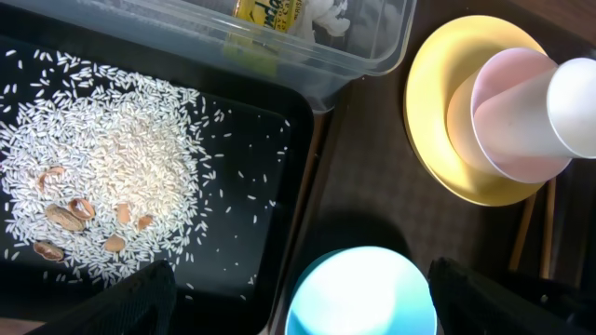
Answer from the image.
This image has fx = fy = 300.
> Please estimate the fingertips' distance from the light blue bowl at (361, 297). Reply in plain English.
The light blue bowl at (361, 297) lies roughly 19 centimeters from the fingertips.
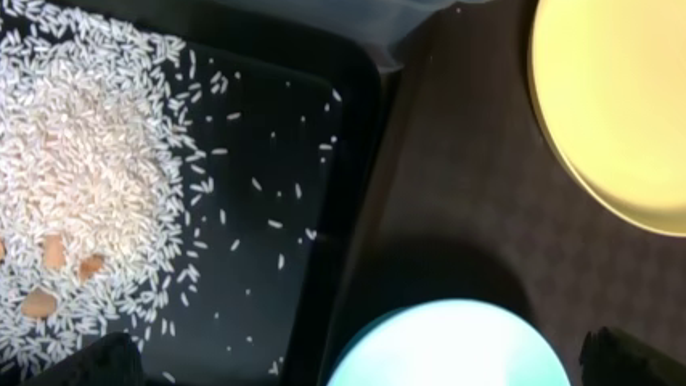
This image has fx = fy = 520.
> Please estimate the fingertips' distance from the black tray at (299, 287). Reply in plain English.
The black tray at (299, 287) lies roughly 16 centimeters from the fingertips.
